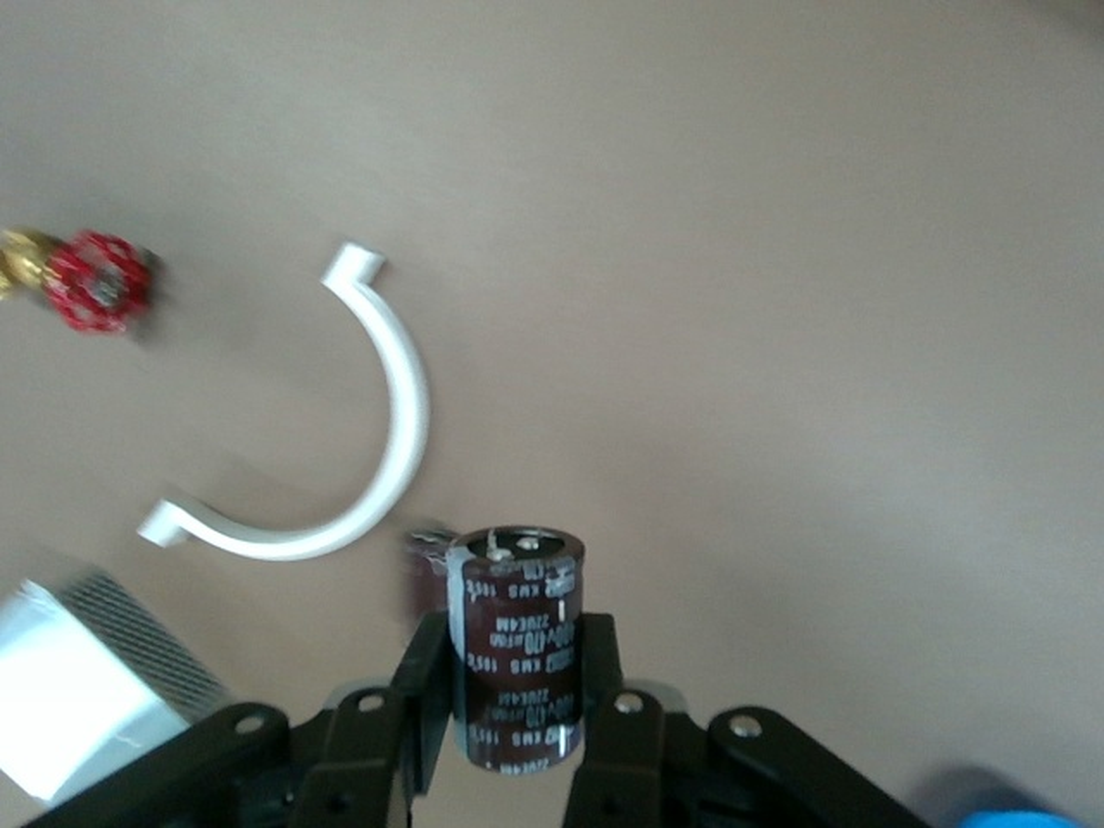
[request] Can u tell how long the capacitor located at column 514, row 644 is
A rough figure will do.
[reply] 5 centimeters
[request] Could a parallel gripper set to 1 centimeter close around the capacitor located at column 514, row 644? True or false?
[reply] false
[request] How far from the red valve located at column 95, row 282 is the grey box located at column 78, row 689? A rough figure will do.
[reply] 22 centimeters
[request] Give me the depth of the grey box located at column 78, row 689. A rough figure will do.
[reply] 36 centimeters
